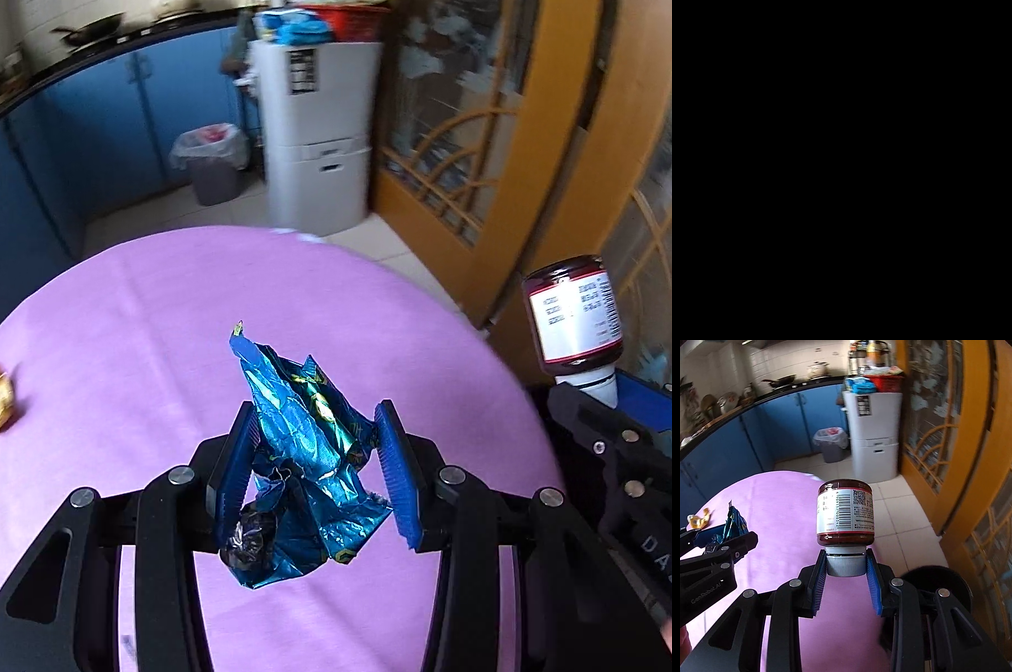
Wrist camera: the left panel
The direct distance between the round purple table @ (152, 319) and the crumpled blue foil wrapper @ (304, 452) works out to 0.197 metres.
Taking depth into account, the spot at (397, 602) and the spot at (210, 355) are 0.198 metres apart.
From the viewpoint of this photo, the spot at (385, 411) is 0.113 metres away.
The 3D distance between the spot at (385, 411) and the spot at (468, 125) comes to 0.866 metres.
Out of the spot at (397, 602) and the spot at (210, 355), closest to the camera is the spot at (397, 602).
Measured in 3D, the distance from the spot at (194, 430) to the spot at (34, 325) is 0.215 metres.
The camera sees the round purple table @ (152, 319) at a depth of 0.239 metres.
